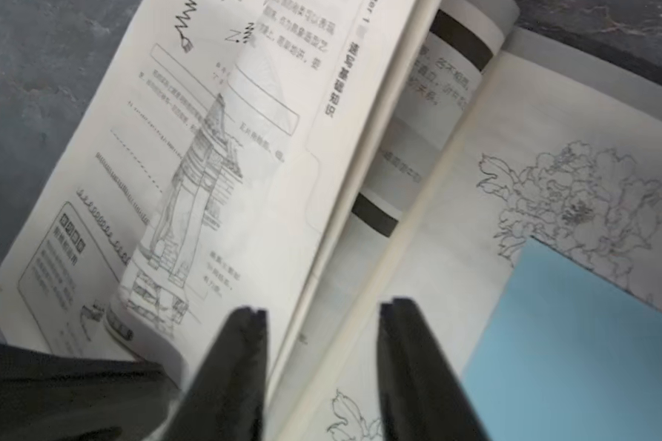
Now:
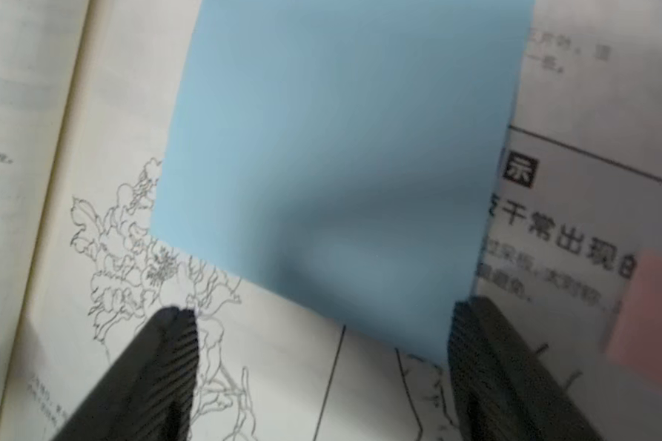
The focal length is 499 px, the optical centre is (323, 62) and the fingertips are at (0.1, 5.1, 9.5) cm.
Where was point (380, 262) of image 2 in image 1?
out of view
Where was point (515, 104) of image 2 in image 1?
out of view
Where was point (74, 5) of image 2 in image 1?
[381, 241]
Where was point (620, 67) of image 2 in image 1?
out of view
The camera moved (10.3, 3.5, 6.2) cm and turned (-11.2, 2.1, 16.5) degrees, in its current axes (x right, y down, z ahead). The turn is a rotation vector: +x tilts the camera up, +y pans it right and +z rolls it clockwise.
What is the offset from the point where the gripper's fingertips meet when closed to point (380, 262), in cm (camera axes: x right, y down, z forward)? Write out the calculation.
Match in image 1: out of view, so can't triangulate
Estimated depth ≈ 10.6 cm
Right of the camera ≈ 1.2 cm
Down from the camera ≈ 4.0 cm
Offset = (right, down, depth) - fingertips = (1.2, 4.0, 10.6) - (0.1, 5.1, 9.5) = (1.1, -1.1, 1.1) cm
Is that point where the fingertips would close? maybe
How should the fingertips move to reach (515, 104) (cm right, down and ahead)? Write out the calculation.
Match in image 1: out of view, so can't triangulate
Estimated depth ≈ 9.6 cm
Right of the camera = (x - centre x) × depth / focal length = (515 - 323) × 9.6 / 499 = 3.7 cm
Down from the camera = (y - centre y) × depth / focal length = (104 - 62) × 9.6 / 499 = 0.8 cm
Offset = (right, down, depth) - fingertips = (3.7, 0.8, 9.6) - (0.1, 5.1, 9.5) = (3.6, -4.3, 0.1) cm
Is that point where the fingertips would close? no
